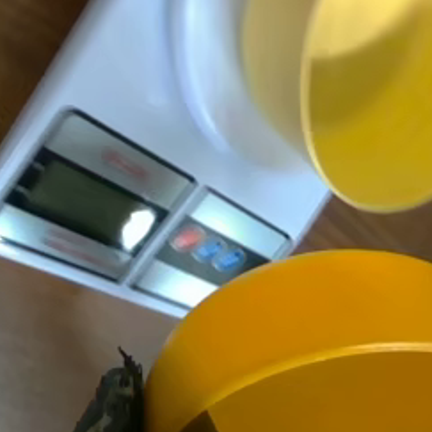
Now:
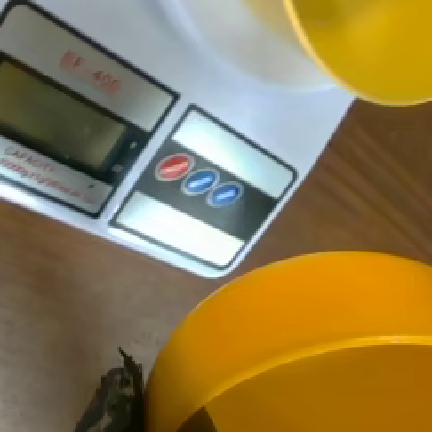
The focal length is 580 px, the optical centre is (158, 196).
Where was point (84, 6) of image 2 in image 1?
[125, 113]
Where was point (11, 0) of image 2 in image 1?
[65, 110]
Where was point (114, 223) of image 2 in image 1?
[133, 286]
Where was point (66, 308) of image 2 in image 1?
[82, 356]
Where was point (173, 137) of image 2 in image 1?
[190, 215]
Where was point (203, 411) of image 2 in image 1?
on the gripper
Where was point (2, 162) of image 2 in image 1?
[44, 241]
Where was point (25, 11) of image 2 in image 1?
[77, 119]
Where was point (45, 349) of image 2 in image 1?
[61, 392]
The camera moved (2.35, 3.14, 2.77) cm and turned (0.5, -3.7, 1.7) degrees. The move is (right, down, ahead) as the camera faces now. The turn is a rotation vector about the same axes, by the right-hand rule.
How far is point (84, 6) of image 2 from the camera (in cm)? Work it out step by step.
Same point in image 1: (125, 113)
Lens distortion: small
Corrected for the turn = (125, 113) rotated by (-0.5, 3.7, -1.7) degrees = (160, 119)
Parallax in y = 119 − 6 = 113 px
Pixels from centre = 119 − 196 = -77 px
Depth = (focal length × move down − pixels from centre × move ahead) / parallax = (580 × 3.14 − (-77) × 2.77) / 113 = (1821.2 − (-213.29)) / 113 = 2034.49 / 113 = 18.0 cm
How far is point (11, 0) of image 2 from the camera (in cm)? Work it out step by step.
Same point in image 1: (65, 110)
Lens distortion: small
Corrected for the turn = (65, 110) rotated by (-0.5, 3.7, -1.7) degrees = (101, 118)
Parallax in y = 118 − 0 = 118 px
Pixels from centre = 118 − 196 = -78 px
Depth = (focal length × move down − pixels from centre × move ahead) / parallax = (580 × 3.14 − (-78) × 2.77) / 118 = (1821.2 − (-216.06)) / 118 = 2037.26 / 118 = 17.3 cm
